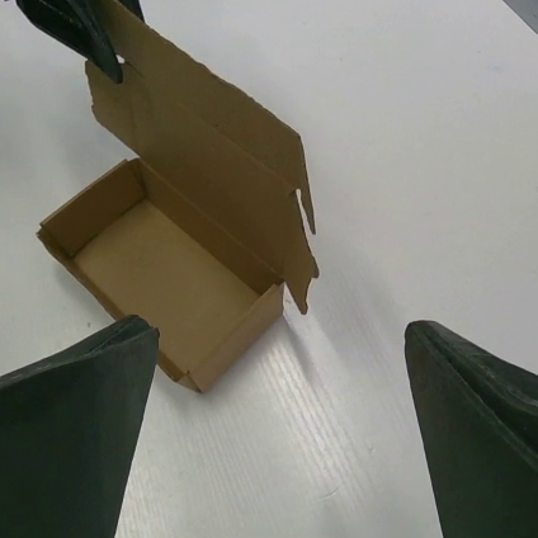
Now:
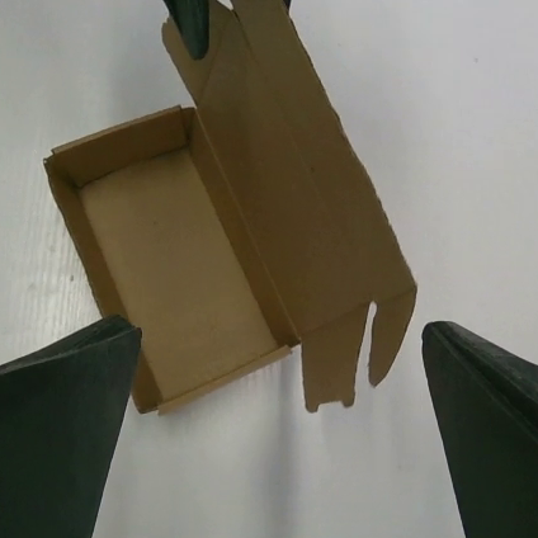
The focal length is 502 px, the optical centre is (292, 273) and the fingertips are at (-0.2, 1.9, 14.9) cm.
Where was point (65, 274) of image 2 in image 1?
[82, 324]
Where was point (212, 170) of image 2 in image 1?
[169, 198]
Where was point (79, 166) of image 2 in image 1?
[66, 236]
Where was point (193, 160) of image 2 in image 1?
[154, 204]
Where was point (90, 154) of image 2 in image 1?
[71, 221]
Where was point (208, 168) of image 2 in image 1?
[168, 201]
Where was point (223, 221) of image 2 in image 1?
[195, 235]
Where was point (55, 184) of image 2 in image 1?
[51, 252]
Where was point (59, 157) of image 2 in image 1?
[47, 229]
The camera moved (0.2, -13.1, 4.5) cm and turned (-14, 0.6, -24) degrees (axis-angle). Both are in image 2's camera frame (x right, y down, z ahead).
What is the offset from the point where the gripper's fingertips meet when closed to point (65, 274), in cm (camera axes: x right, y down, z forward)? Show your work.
In image 1: (82, 324)
Lens distortion: small
Without the rotation = (82, 324) rotated by (14, -0.6, 24) degrees = (93, 110)
Disparity in y = 110 - 274 = -164 px
Pixels from centre = 110 - 273 = -163 px
Depth = (focal length * move down - pixels from centre * move ahead) / disparity = (502 * (-13.1) - (-163) * 4.5) / (-164) = (-6576.2 - (-733.5)) / (-164) = -5842.7 / (-164) = 35.6 cm
Right of the camera: about -16.4 cm
Down from the camera: about 0.1 cm
Offset = (right, down, depth) - fingertips = (-16.4, 0.1, 35.6) - (-0.2, 1.9, 14.9) = (-16.2, -1.8, 20.7) cm
Is that point where the fingertips would close? no
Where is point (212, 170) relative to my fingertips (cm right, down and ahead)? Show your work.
In image 1: (169, 198)
Lens distortion: small
Without the rotation = (169, 198) rotated by (14, -0.6, 24) degrees = (225, 18)
Disparity in y = 18 - 170 = -152 px
Pixels from centre = 18 - 273 = -255 px
Depth = (focal length * move down - pixels from centre * move ahead) / disparity = (502 * (-13.1) - (-255) * 4.5) / (-152) = (-6576.2 - (-1147.5)) / (-152) = -5428.7 / (-152) = 35.7 cm
Right of the camera = (x - centre x) * depth / focal length = (212 - 292) * 35.7 / 502 = -5.7 cm
Down from the camera = (y - centre y) * depth / focal length = (170 - 273) * 35.7 / 502 = -7.3 cm
Offset = (right, down, depth) - fingertips = (-5.7, -7.3, 35.7) - (-0.2, 1.9, 14.9) = (-5.5, -9.2, 20.8) cm
Is that point where the fingertips would close? no
